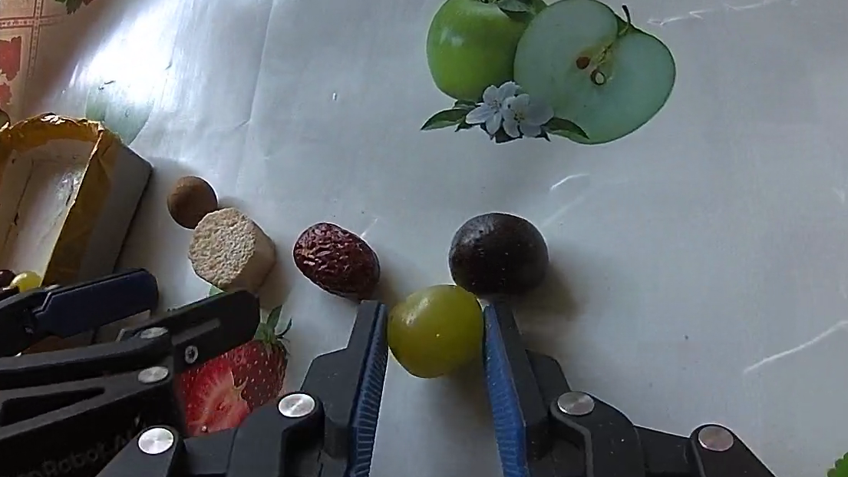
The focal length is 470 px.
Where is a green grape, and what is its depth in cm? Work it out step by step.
Position in the image: (433, 330)
Edge pixels: (429, 286), (441, 376)
Size in pixels = √((441 - 429)² + (376 - 286)²) = 91 px
True size ≈ 2.4 cm
Distance from the camera = focal length · true size / size in pixels = 470 · 2.4 / 91 = 12.4 cm
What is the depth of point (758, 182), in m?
0.119
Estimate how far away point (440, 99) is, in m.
0.168
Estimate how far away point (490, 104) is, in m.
0.161
